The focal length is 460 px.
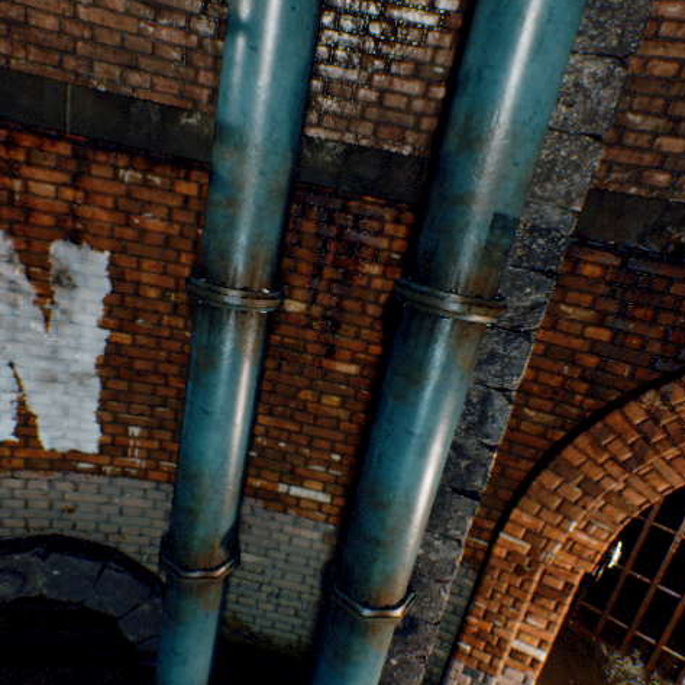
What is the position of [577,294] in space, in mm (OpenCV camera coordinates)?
(1473, -295, 2996)

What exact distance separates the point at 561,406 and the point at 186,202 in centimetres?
286

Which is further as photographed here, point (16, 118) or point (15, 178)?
point (15, 178)

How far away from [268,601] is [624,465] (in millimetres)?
3008

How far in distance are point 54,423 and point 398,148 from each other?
3.14 meters

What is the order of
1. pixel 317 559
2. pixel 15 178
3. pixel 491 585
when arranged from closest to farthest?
pixel 15 178 → pixel 491 585 → pixel 317 559

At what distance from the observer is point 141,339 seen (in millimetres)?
3292

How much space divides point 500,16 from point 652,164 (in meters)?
1.26

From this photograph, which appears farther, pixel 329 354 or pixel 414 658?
pixel 414 658

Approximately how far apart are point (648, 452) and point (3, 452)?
445 centimetres

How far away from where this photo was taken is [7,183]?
2861 mm

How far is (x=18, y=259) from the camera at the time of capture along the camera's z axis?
300cm

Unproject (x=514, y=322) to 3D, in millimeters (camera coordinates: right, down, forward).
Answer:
(1065, -120, 2932)

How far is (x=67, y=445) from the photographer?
3442 millimetres

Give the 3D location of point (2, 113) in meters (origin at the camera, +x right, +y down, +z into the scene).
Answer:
(-1.99, -1.33, 2.66)

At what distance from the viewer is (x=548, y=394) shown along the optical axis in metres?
3.16

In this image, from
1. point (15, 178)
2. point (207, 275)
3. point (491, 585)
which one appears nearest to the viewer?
point (207, 275)

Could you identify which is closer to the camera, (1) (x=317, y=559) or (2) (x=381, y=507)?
(2) (x=381, y=507)

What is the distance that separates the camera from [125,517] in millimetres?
3687

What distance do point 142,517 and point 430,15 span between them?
4.10 metres

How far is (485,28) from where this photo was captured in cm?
231

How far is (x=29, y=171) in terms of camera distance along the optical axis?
287 cm

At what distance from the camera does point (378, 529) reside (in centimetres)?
296
